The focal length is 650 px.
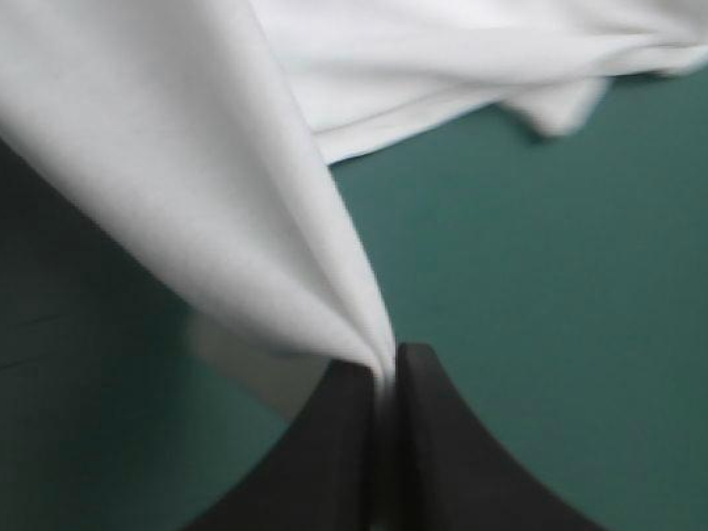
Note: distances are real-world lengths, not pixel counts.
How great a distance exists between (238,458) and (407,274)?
0.12 metres

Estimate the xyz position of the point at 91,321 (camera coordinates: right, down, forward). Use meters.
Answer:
(-0.107, 0.022, 0.272)

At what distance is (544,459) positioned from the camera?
1.129ft

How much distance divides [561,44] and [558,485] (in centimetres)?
23.9

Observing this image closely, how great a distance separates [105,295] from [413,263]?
143mm

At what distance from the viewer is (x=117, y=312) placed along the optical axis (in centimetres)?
27.5

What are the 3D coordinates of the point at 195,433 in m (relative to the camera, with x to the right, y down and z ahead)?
(-0.067, 0.070, 0.284)

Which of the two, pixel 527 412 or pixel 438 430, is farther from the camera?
pixel 527 412

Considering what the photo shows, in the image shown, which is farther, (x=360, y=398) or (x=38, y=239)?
(x=38, y=239)

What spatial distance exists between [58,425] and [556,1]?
1.089 ft

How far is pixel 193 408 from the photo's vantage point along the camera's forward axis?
0.28 m

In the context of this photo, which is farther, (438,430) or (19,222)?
(19,222)

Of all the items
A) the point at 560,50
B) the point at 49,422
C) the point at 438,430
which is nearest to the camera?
the point at 438,430

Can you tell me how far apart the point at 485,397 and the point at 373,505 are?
0.773 ft

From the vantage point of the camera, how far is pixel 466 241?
0.34 meters

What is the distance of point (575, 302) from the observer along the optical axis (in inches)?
14.23

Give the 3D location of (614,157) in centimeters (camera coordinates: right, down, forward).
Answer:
(15.5, -6.5, 38.1)

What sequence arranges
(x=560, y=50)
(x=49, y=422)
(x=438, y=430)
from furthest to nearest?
(x=560, y=50), (x=49, y=422), (x=438, y=430)

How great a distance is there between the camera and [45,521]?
10.27 inches

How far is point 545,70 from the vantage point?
354 millimetres

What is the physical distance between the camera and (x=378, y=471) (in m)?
0.11

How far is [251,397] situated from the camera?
0.956 feet

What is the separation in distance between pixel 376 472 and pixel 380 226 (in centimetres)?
21.9
